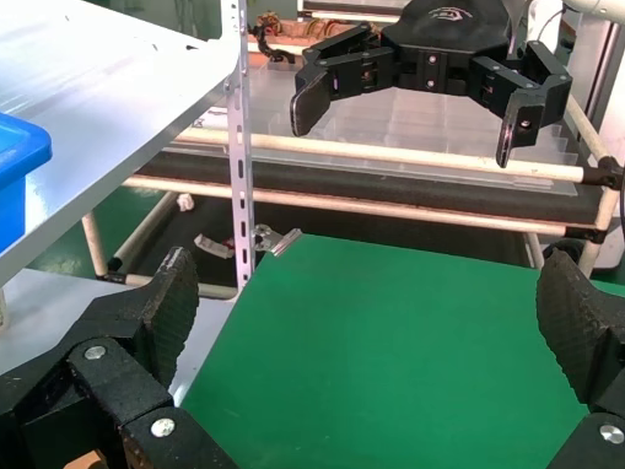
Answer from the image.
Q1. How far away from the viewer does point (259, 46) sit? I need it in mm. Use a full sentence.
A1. The depth of point (259, 46) is 1752 mm.

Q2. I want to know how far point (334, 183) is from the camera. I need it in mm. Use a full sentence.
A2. The camera sees point (334, 183) at a depth of 1129 mm.

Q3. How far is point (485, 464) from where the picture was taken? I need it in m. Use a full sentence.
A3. Point (485, 464) has a depth from the camera of 0.534 m.

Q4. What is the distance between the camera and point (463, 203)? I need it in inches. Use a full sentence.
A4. Point (463, 203) appears at a camera distance of 42.7 in.

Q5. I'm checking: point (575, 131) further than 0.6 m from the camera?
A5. yes

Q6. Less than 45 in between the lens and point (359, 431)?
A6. yes

